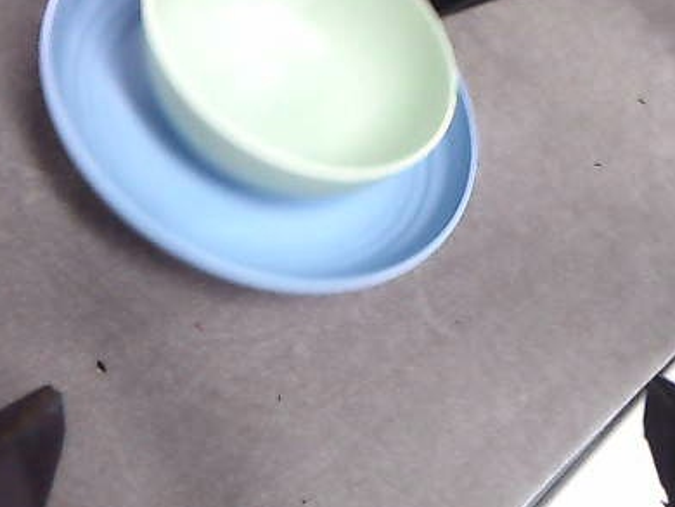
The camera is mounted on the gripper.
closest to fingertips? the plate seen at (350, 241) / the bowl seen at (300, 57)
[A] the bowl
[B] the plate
B
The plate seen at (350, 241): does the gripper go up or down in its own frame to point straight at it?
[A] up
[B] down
B
